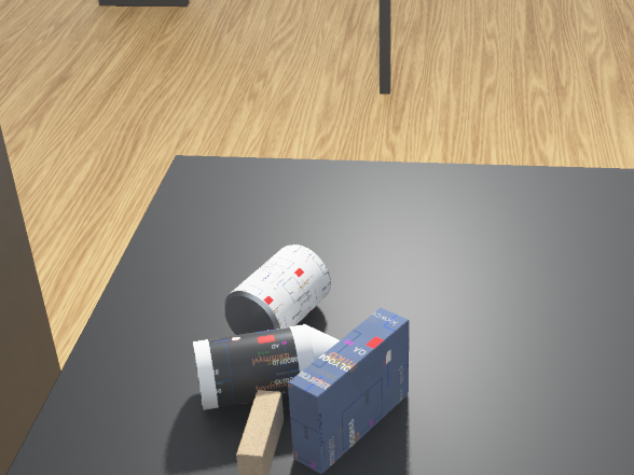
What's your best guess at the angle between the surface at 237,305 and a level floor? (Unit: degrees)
90°.
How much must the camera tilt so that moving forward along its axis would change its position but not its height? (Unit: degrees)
33°.
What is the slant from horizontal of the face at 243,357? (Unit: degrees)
31°.
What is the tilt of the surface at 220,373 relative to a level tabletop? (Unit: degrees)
52°.
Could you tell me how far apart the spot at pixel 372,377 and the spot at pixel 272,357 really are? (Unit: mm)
105 mm.
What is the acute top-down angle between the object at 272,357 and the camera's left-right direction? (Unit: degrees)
11°.
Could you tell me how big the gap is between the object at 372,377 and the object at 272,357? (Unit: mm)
12 mm.
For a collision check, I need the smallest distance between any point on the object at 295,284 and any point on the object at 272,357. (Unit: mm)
15 mm.
